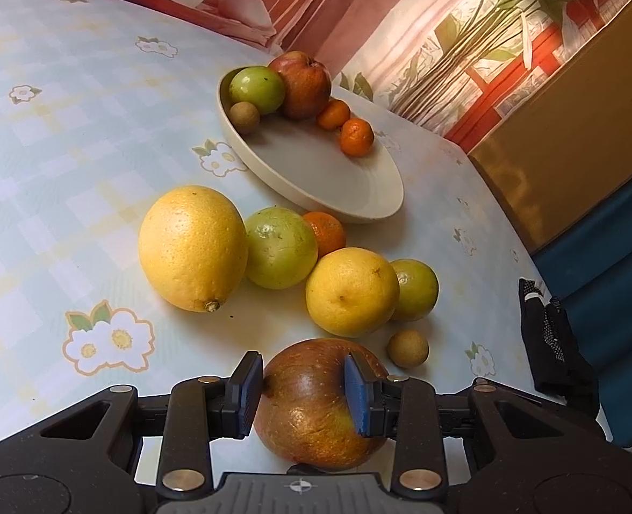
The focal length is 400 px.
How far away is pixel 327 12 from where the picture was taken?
55.7 cm

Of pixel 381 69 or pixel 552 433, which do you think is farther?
pixel 381 69

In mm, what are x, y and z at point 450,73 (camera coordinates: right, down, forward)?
(263, -355, 692)

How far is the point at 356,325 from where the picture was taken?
8.83 inches

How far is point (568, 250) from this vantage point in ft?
2.781

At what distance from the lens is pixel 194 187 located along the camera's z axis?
0.186 m

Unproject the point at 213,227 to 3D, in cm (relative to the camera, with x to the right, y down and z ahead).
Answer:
(-4.5, -1.3, 17.4)

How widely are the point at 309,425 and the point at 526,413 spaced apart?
83 mm

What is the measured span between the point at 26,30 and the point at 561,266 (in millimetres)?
1072

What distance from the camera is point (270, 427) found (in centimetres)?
14.7

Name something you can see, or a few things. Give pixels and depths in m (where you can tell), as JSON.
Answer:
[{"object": "tangerine", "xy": [326, 230]}, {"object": "black strap", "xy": [552, 338], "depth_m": 0.419}, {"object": "small brown fruit", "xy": [409, 348], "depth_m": 0.263}, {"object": "red-brown apple", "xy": [310, 414], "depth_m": 0.141}, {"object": "cream bowl", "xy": [364, 203]}]

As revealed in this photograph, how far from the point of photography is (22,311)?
15.0 centimetres

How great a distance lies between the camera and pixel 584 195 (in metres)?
0.813

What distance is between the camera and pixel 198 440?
0.236 ft

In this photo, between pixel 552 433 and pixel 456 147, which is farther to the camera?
pixel 456 147

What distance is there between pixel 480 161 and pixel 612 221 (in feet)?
1.182

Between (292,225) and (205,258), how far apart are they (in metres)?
0.066

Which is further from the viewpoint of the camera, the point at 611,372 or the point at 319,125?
the point at 611,372
